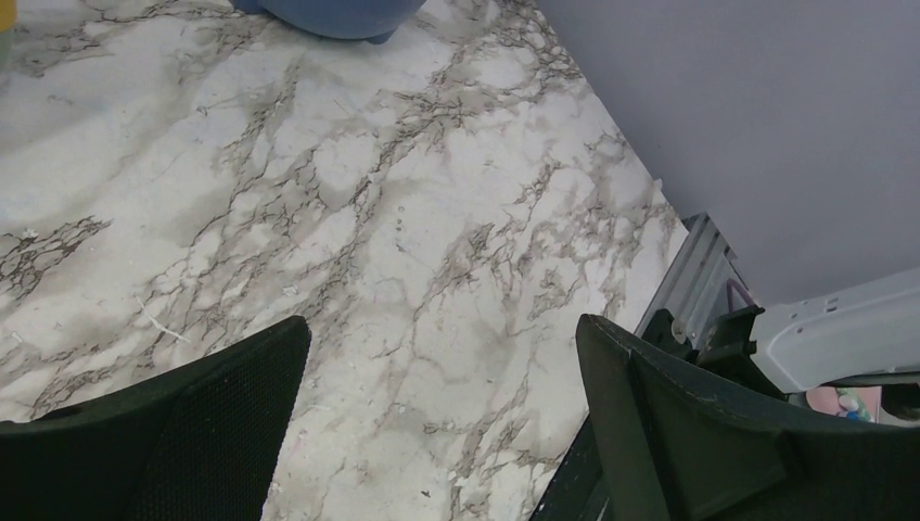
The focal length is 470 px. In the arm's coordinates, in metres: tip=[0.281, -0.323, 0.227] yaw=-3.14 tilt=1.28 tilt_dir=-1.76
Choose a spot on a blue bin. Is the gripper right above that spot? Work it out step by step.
Blue bin: pixel (372, 27)
Going straight down, the gripper lands at: (280, 385)
Error right in the picture ≈ 0.028 m
Error up in the picture ≈ 0.298 m
Picture right, in the arm's axes = (cos(yaw), sin(yaw)) = (cos(-3.14), sin(-3.14)) = (-1.000, -0.002)
Picture up, in the arm's axes = (-sin(yaw), cos(yaw)) = (0.002, -1.000)
Move = error right × picture right + error up × picture up = 0.028 × (-1.000, -0.002) + 0.298 × (0.002, -1.000) = (-0.027, -0.298) m
New position = tip + move = (0.281, -0.323) + (-0.027, -0.298) = (0.254, -0.621) m
Distance to move = √((-0.027)² + (-0.298)²) = 0.299 m
Lined up (within 0.02 m)? 0.299 ≥ 0.02, so no
